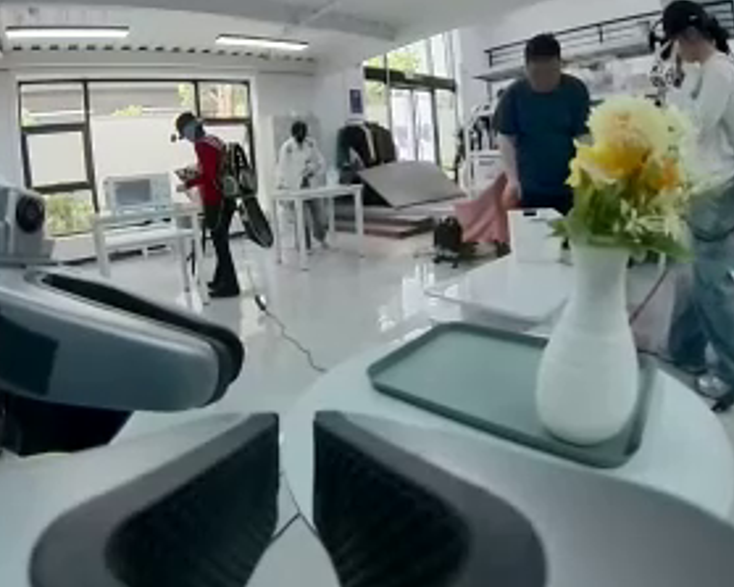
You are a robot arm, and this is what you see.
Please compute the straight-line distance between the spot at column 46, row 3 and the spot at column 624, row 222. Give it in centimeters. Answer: Straight line: 410.9 cm.
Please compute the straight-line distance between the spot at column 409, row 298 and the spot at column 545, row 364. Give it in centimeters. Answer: Straight line: 249.7 cm.
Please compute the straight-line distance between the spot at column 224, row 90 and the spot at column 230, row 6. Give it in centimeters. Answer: Straight line: 161.9 cm.
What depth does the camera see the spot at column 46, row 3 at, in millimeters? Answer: 2089 mm, roughly.
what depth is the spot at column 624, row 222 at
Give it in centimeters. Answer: The depth is 30.2 cm.
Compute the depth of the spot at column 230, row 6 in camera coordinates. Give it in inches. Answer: I'd say 124.7 in.
